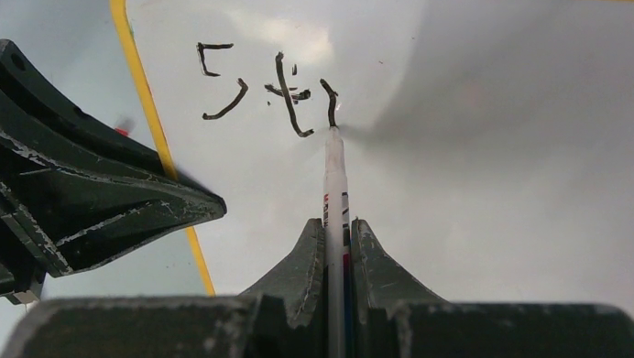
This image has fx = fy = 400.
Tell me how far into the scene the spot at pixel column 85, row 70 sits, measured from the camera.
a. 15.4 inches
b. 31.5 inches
a
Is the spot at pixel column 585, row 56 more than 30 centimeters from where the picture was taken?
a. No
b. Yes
a
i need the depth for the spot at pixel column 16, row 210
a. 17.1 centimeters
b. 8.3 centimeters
a
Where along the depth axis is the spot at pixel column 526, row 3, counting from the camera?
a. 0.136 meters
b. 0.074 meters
a
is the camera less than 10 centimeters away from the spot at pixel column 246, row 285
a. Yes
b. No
b
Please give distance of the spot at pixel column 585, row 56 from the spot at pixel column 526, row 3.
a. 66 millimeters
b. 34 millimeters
b
